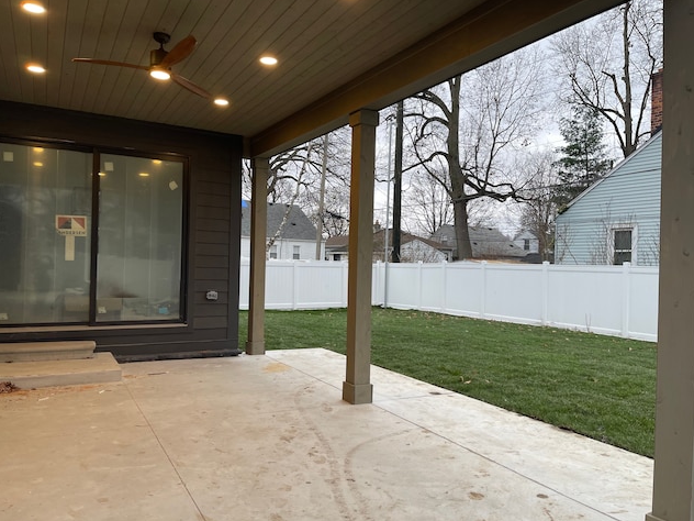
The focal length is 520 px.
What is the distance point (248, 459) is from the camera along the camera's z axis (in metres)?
3.04

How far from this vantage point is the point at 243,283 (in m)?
11.9

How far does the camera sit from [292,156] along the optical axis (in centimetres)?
1697

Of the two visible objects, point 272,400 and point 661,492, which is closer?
point 661,492

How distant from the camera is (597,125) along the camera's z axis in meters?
14.7

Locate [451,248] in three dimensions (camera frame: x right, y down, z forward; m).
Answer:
(4.84, -0.53, 23.98)

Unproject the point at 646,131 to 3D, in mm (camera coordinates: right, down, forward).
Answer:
(7909, -3409, 13750)

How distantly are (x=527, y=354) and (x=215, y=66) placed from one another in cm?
517

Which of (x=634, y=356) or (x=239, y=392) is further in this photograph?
(x=634, y=356)

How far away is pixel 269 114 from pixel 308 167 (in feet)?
43.1

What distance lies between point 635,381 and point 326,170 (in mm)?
13980

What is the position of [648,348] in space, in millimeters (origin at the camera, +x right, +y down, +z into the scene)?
(4241, 1244, 7320)

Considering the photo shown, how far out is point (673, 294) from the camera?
2.14 m

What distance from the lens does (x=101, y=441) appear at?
3283 mm

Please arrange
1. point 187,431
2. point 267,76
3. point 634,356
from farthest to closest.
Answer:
point 634,356 → point 267,76 → point 187,431

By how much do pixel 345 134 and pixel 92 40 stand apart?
49.9ft

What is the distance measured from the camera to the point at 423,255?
79.5 ft

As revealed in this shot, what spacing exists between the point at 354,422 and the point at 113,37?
318 centimetres

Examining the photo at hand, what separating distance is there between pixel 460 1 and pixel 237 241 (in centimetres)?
431

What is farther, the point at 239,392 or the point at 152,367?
the point at 152,367

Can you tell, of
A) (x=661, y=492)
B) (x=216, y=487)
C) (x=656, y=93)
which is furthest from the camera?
(x=656, y=93)

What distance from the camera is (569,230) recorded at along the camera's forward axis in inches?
517

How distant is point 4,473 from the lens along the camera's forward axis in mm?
2762
